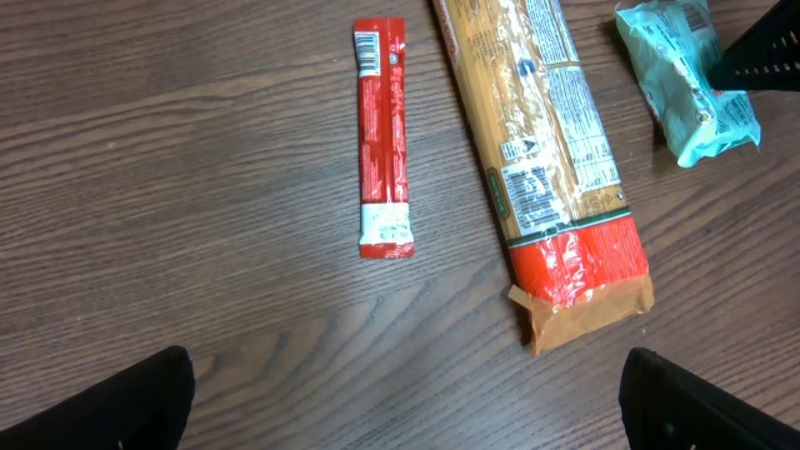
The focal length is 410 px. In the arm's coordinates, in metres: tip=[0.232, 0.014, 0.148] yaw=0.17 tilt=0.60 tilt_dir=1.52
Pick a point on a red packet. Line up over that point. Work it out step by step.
Red packet: pixel (388, 239)
Spot straight below the gripper: (362, 312)
Error right in the image ≈ 0.014 m
Error up in the image ≈ 0.045 m
Image right, in the arm's axes = (cos(yaw), sin(yaw)) = (cos(0.17), sin(0.17)) = (0.986, 0.169)
Image up, in the arm's axes = (-sin(yaw), cos(yaw)) = (-0.169, 0.986)
Move = error right · image right + error up · image up = 0.014 · (0.986, 0.169) + 0.045 · (-0.169, 0.986) = (0.006, 0.047) m
New position = tip + move = (0.232, 0.014) + (0.006, 0.047) = (0.238, 0.061) m
Length of the move = √(0.006² + 0.047²) = 0.047 m
Already lined up (within 0.02 m)? 0.047 ≥ 0.02, so no
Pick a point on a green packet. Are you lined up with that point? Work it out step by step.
Green packet: pixel (706, 116)
Spot straight below the gripper: (362, 312)
Error right in the image ≈ 0.221 m
Error up in the image ≈ 0.128 m
Image right, in the arm's axes = (cos(yaw), sin(yaw)) = (cos(0.17), sin(0.17)) = (0.986, 0.169)
Image up, in the arm's axes = (-sin(yaw), cos(yaw)) = (-0.169, 0.986)
Move = error right · image right + error up · image up = 0.221 · (0.986, 0.169) + 0.128 · (-0.169, 0.986) = (0.196, 0.164) m
New position = tip + move = (0.232, 0.014) + (0.196, 0.164) = (0.428, 0.178) m
Length of the move = √(0.196² + 0.164²) = 0.256 m
Lined up (within 0.02 m)? 0.256 ≥ 0.02, so no
